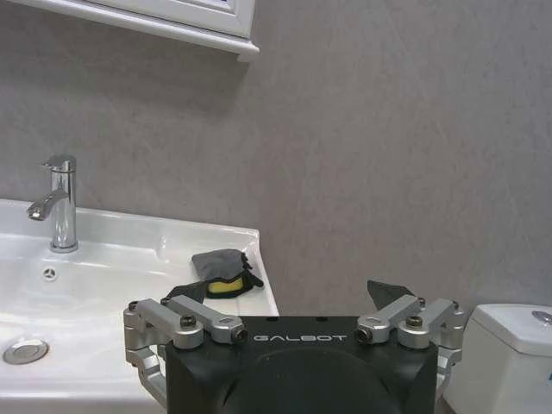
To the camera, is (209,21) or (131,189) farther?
(131,189)

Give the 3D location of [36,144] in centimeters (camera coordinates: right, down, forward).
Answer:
(-46.9, -13.0, 66.0)

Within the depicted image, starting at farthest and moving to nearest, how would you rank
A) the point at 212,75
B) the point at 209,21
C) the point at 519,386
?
1. the point at 519,386
2. the point at 212,75
3. the point at 209,21

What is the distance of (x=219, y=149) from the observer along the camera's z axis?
72.9 centimetres

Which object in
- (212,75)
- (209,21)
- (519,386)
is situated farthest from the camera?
(519,386)

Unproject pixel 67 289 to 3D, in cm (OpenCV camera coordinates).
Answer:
(-38.1, 14.9, 61.9)

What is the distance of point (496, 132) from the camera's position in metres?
0.792

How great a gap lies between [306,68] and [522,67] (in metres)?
0.504

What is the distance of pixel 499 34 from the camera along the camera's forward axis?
72.6 cm

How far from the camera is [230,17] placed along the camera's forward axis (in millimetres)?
558

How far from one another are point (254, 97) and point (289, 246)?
356mm

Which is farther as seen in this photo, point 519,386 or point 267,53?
point 519,386

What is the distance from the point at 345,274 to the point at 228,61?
0.576 metres

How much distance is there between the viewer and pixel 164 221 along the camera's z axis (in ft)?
2.396

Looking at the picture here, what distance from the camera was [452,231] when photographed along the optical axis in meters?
0.855

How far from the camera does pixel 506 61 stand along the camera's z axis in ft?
2.447

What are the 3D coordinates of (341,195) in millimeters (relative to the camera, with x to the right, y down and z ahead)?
(168, -34, 798)

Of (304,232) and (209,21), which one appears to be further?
(304,232)

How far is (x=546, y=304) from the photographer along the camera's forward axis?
96.1cm

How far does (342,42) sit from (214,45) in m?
0.284

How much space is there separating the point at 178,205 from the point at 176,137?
0.151 meters

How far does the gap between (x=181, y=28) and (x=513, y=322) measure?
3.338 ft

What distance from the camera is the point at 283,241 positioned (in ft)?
2.682
